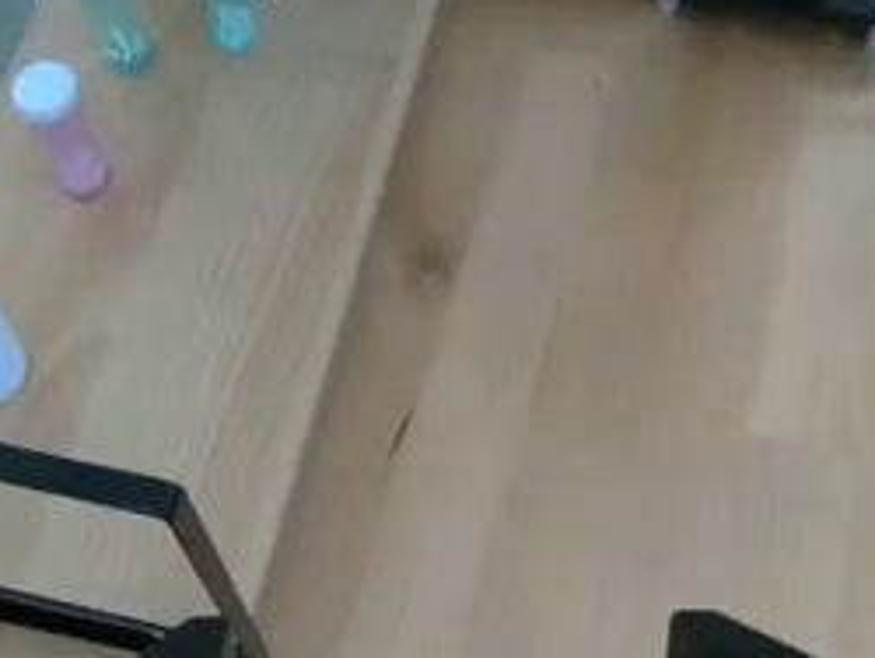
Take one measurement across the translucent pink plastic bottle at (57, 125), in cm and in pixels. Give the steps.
Physical span ≈ 6.3 cm
Opposite edges: (33, 63), (85, 196)
Apparent span = √((85 - 33)² + (196 - 63)²) = 143 px
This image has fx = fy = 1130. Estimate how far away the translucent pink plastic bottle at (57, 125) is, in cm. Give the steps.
Distance from the camera = focal length · physical span / apparent span = 1130 · 6.3 / 143 = 49.8 cm
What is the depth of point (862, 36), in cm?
57.5
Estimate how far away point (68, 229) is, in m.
0.507
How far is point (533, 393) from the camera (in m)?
0.507
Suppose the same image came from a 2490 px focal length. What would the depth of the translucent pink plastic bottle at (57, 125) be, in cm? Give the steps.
Distance from the camera = focal length · physical span / apparent span = 2490 · 6.3 / 143 = 109.7 cm
